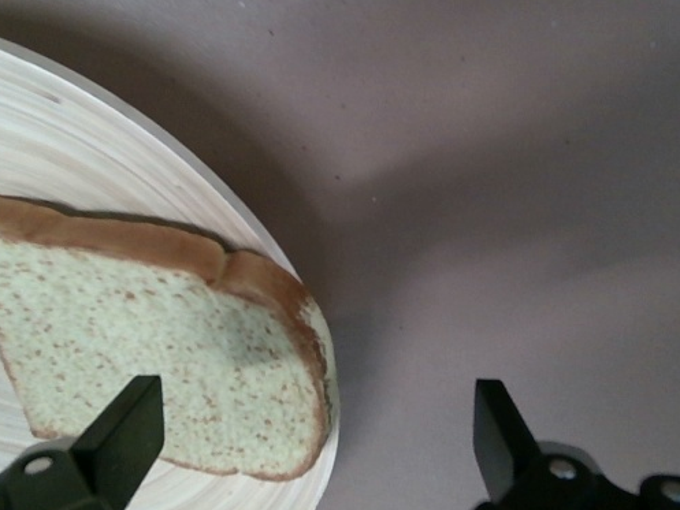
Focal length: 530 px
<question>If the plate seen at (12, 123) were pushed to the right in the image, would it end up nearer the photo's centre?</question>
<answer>yes</answer>
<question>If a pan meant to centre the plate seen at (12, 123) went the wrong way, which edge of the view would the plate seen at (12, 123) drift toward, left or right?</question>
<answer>left</answer>
